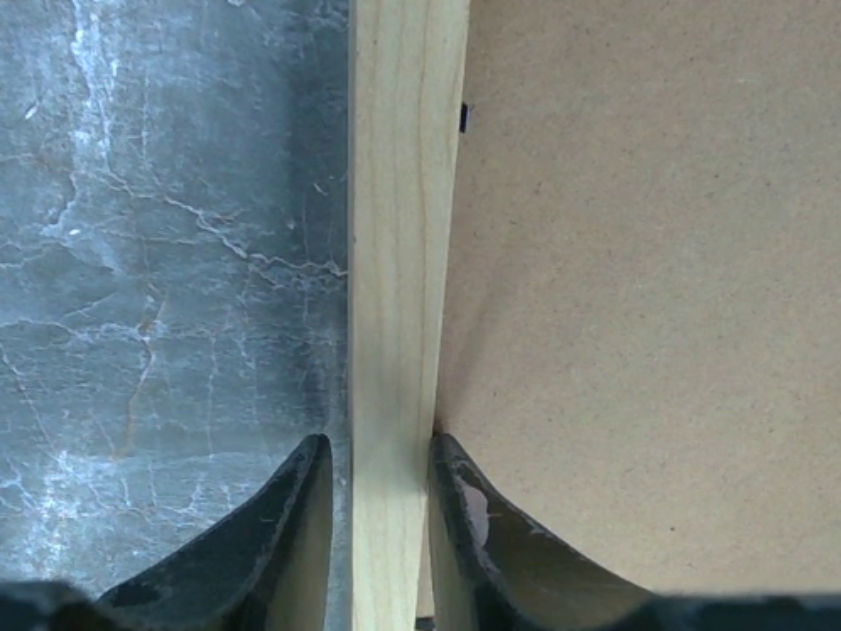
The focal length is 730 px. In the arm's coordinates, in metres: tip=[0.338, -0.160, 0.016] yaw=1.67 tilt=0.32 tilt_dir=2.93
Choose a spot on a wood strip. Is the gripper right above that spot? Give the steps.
Wood strip: at (402, 262)
Spot straight below the gripper: (377, 452)
Error right in the picture ≈ 0.005 m
Error up in the picture ≈ 0.044 m
Picture right, in the arm's axes = (cos(yaw), sin(yaw)) = (cos(1.67), sin(1.67)) = (-0.099, 0.995)
Picture up, in the arm's axes = (-sin(yaw), cos(yaw)) = (-0.995, -0.099)
Move = error right × picture right + error up × picture up = 0.005 × (-0.099, 0.995) + 0.044 × (-0.995, -0.099) = (-0.044, 0.001) m
Target = tip + move = (0.338, -0.160) + (-0.044, 0.001) = (0.294, -0.159) m
Length of the move = √((-0.044)² + 0.001²) = 0.044 m
Lined up (within 0.02 m)? 0.044 ≥ 0.02, so no
